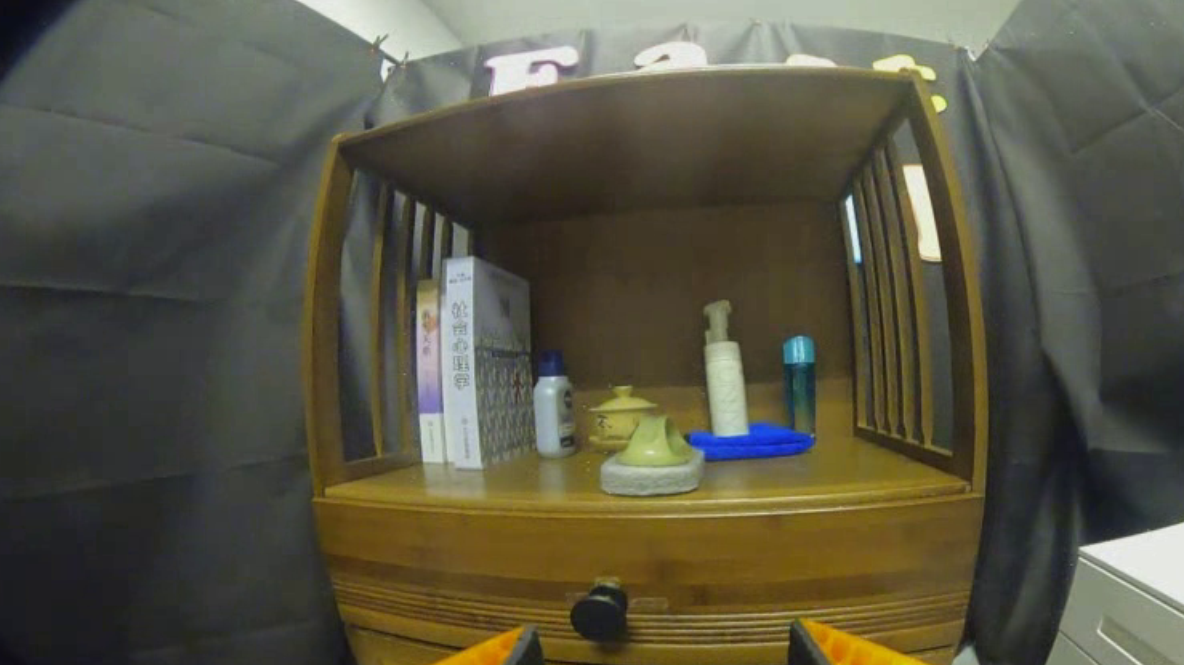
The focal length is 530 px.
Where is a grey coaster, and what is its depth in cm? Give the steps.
Position in the image: (622, 478)
Endpoints: (602, 479), (702, 470)
Size in pixels = sqrt((702 - 602)^2 + (479 - 470)^2) = 100 px
True size: about 8.3 cm
Distance = focal length * true size / size in pixels = 530 * 8.3 / 100 = 44.0 cm
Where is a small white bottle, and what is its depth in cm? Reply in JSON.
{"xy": [551, 390], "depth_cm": 67.7}
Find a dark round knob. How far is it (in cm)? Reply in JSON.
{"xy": [601, 609], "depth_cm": 34.0}
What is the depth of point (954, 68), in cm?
80.6
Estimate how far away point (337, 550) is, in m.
0.414
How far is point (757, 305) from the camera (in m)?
0.786
